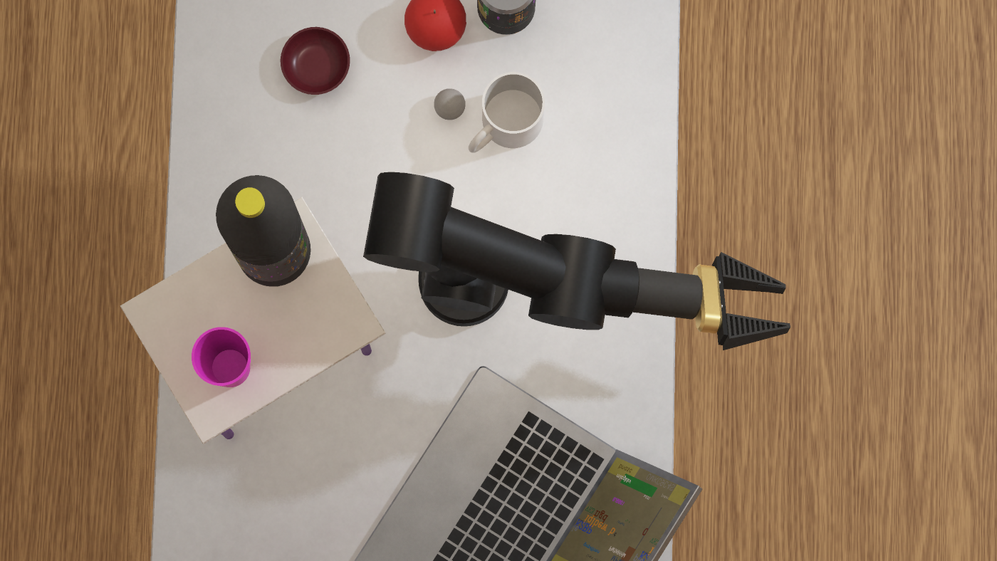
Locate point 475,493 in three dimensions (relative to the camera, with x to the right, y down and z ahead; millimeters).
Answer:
(-29, 262, 3191)

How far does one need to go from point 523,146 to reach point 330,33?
28.2cm

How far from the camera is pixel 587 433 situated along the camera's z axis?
320.3 cm

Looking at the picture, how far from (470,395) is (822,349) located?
3.617 ft

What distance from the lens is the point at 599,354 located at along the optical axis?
10.599 ft

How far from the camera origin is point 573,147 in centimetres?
327.1

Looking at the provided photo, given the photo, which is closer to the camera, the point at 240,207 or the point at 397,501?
the point at 240,207

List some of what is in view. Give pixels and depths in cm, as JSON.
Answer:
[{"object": "cup", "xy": [221, 357], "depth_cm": 303.2}, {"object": "ball", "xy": [449, 104], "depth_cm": 323.9}]

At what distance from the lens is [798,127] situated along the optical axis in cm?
421.8

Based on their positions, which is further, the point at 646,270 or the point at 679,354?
the point at 679,354

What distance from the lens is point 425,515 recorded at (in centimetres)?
318.7

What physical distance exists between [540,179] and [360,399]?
0.36 m

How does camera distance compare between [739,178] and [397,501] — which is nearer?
[397,501]

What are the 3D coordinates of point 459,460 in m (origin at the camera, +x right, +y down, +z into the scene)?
(-0.048, 0.222, 3.197)

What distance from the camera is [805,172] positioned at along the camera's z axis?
4.21 m

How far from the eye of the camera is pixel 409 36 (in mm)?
3253

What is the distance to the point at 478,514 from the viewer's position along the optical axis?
318.7 centimetres

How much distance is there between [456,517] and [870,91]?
1371mm
